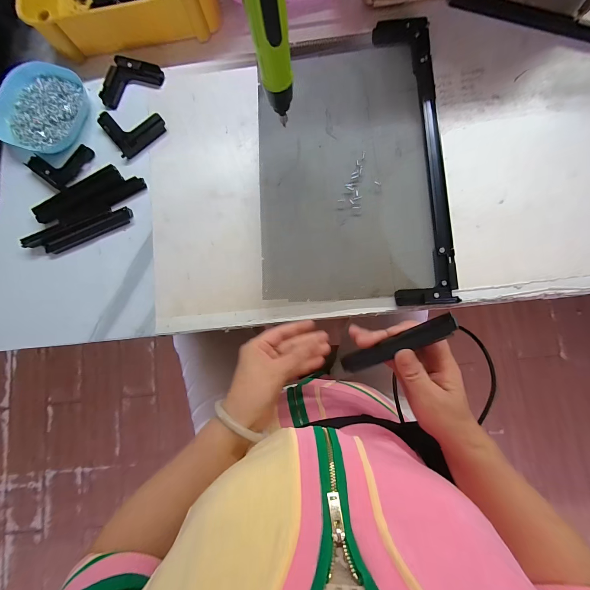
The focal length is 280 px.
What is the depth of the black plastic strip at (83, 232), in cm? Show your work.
Edges: (44, 249), (132, 211)
True size ≈ 13.1 cm
Size in pixels = √((132 − 44)² + (249 − 211)²) = 96 px
Distance = focal length × true size / size in pixels = 280 × 13.1 / 96 = 38.2 cm
